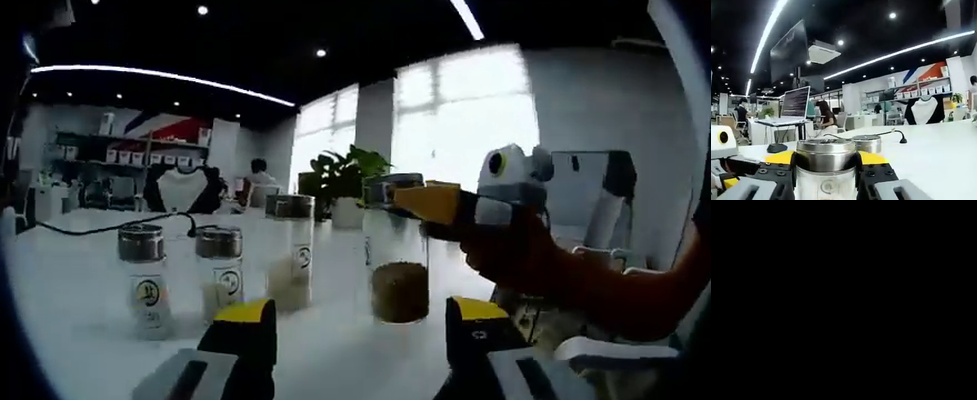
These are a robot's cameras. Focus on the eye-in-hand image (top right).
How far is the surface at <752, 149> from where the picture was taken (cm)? approximately 43.2 cm
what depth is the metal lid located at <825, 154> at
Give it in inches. approximately 3.4 in
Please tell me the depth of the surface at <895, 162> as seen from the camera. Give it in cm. approximately 33.3 cm
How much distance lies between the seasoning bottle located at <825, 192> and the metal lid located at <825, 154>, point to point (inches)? approximately 1.3 in
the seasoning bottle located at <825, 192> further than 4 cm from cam yes
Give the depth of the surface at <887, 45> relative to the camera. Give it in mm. approximately 3677 mm
